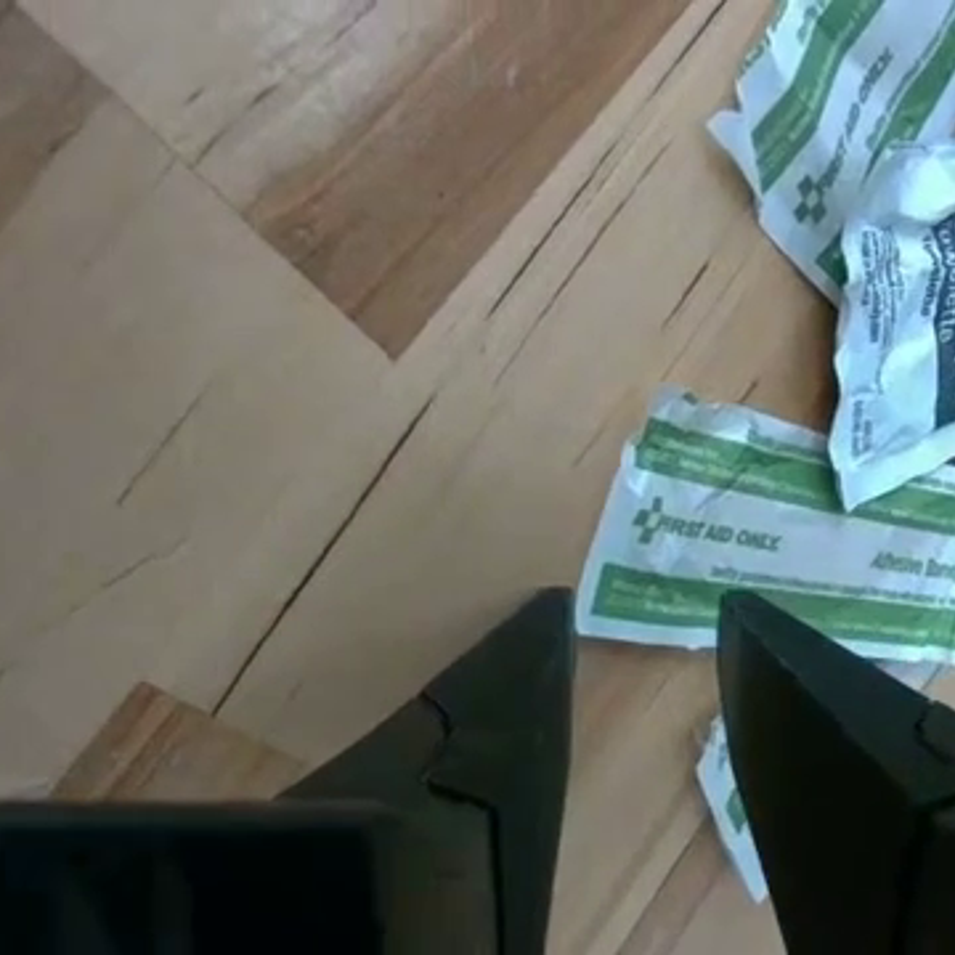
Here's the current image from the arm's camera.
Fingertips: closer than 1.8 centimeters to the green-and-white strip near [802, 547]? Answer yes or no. No.
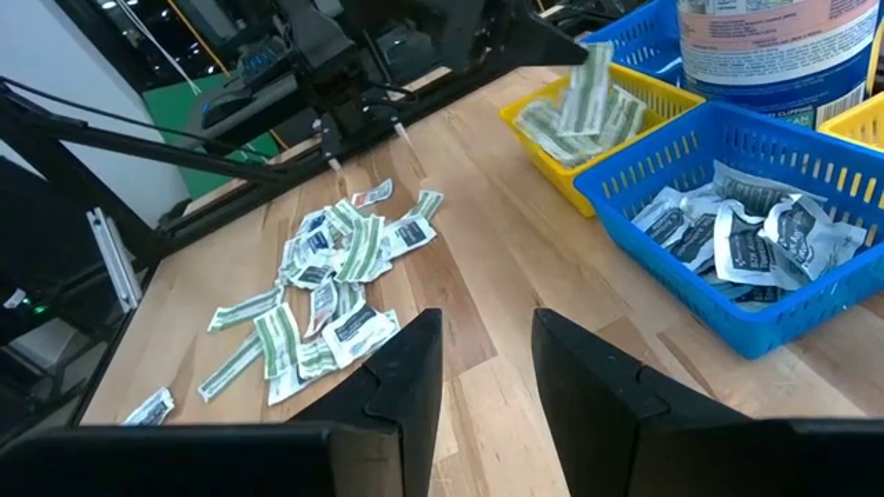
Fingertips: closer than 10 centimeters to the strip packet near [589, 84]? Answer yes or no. No.
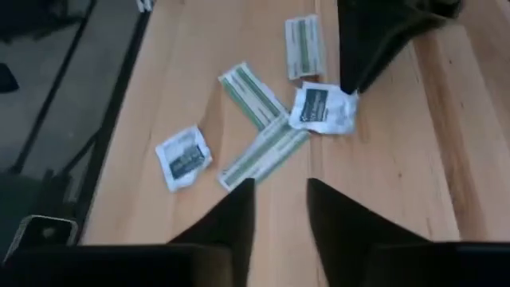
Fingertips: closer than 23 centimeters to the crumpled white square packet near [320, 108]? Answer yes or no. Yes.
